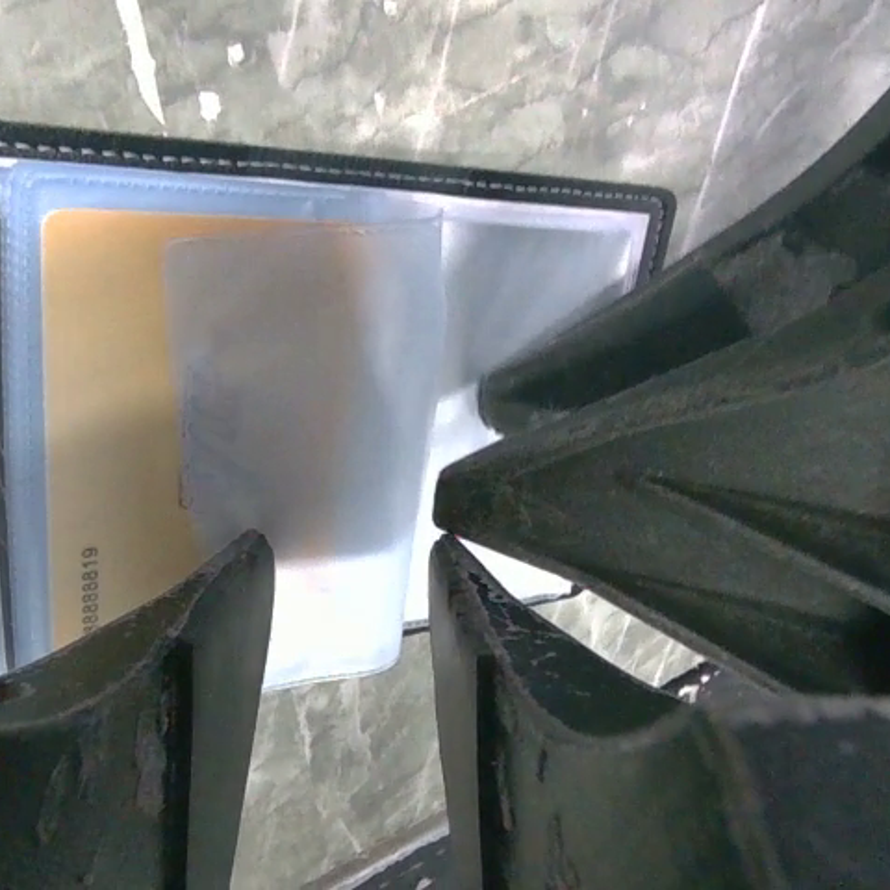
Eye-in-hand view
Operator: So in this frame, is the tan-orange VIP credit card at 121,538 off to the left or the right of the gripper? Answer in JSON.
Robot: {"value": "left"}
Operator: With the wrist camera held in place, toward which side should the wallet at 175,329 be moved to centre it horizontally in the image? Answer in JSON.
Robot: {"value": "right"}
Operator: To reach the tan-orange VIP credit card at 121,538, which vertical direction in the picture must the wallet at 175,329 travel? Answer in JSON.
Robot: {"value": "down"}
